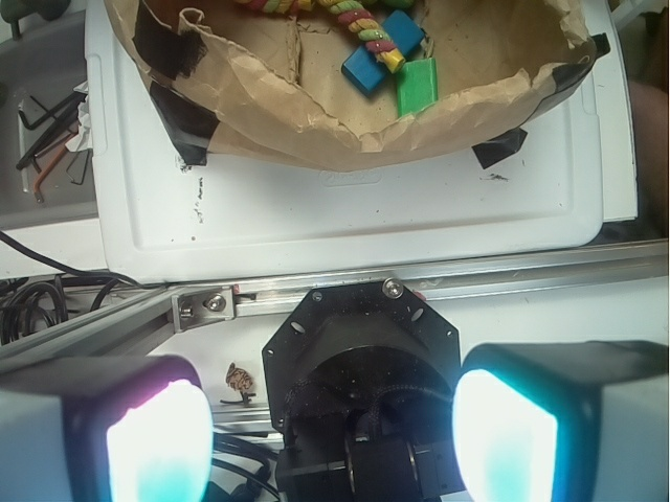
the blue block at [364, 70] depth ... 263 mm
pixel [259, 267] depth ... 274 mm
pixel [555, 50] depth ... 183 mm
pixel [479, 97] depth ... 161 mm
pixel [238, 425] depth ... 273 mm
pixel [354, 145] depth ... 167 mm
